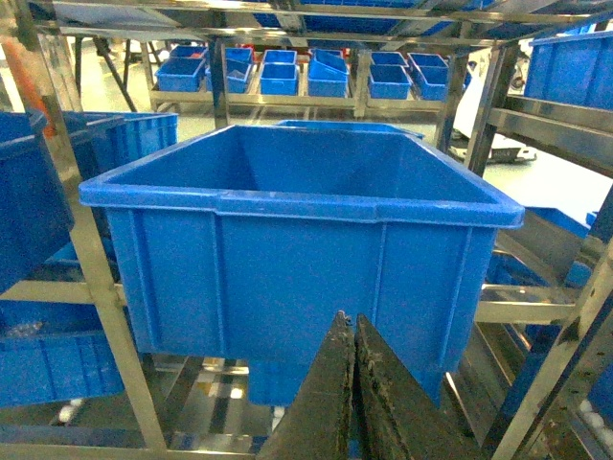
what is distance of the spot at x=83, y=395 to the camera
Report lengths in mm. 815 mm
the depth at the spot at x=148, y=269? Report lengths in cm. 32.7 cm
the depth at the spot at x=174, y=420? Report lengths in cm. 79.6 cm
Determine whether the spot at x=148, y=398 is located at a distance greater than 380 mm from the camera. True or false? True
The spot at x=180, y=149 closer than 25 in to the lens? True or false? True
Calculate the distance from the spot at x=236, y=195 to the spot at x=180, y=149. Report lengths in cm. 23.2 cm
